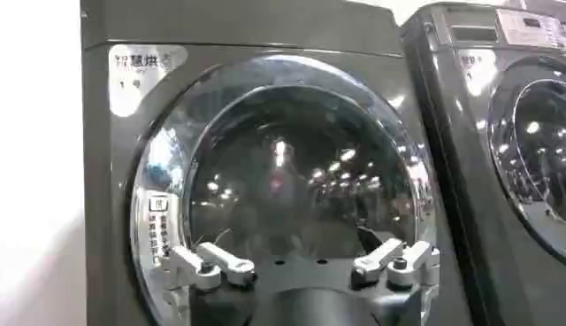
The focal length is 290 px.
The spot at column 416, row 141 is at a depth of 62.7 cm.
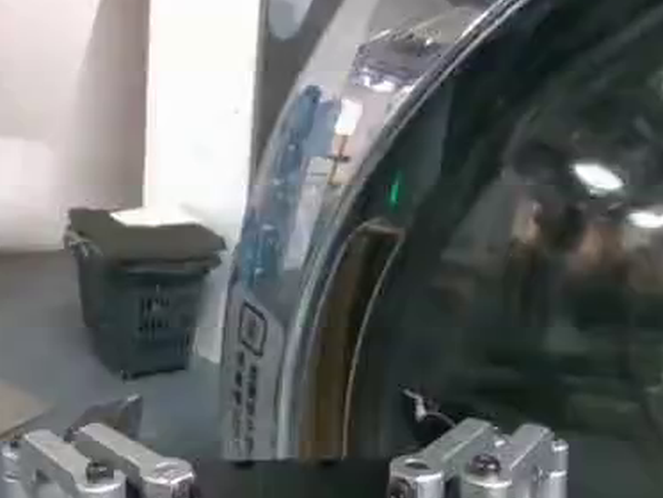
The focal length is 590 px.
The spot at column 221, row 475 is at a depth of 14.8 cm.
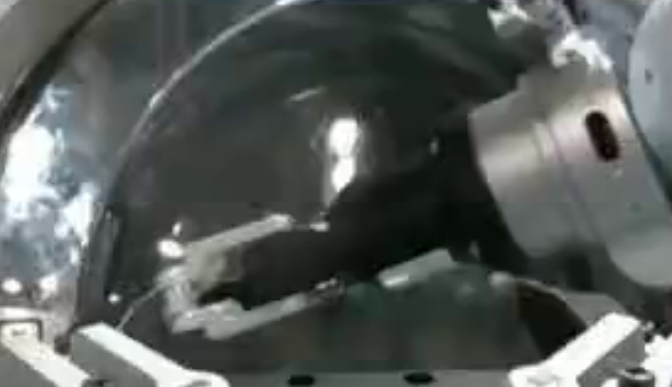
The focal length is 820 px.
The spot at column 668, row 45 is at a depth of 28.6 cm.
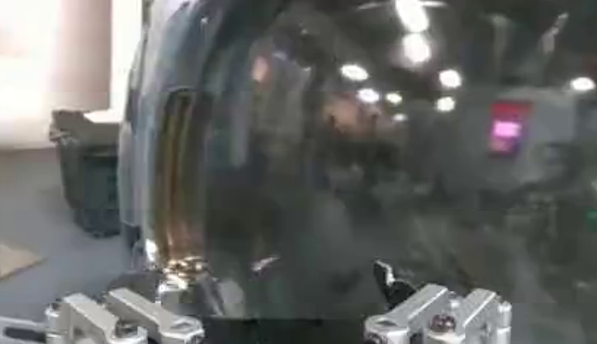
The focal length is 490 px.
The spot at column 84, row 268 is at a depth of 145.0 cm.
